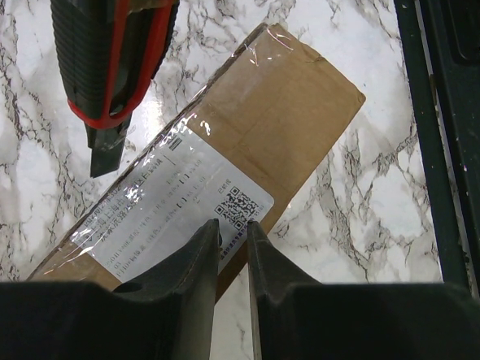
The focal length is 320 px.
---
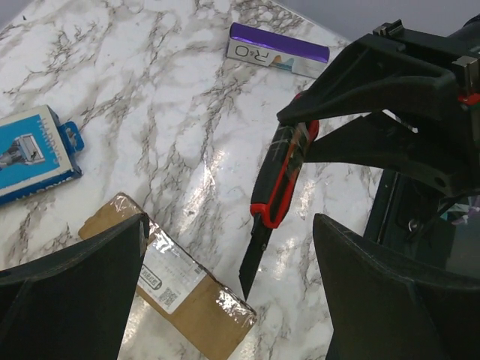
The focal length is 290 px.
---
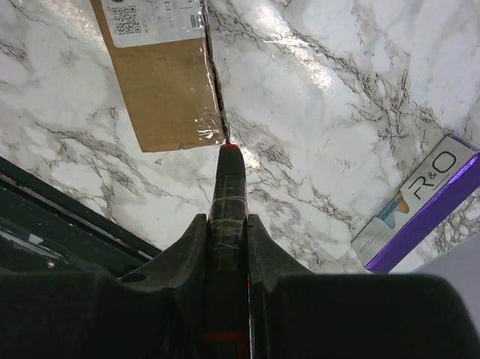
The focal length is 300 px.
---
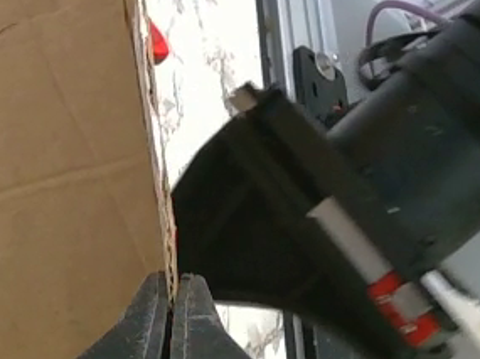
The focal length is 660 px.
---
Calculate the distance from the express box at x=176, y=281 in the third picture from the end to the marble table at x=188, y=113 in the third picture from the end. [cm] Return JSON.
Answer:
{"answer_cm": 29.1}
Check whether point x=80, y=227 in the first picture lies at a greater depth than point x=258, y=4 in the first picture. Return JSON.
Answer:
{"answer": false}
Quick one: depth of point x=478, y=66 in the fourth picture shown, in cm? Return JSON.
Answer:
{"answer_cm": 19.3}
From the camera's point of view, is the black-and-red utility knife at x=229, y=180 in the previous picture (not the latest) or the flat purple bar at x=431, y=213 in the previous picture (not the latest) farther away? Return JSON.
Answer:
{"answer": "flat purple bar"}
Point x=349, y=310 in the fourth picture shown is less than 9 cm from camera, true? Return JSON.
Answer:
{"answer": false}
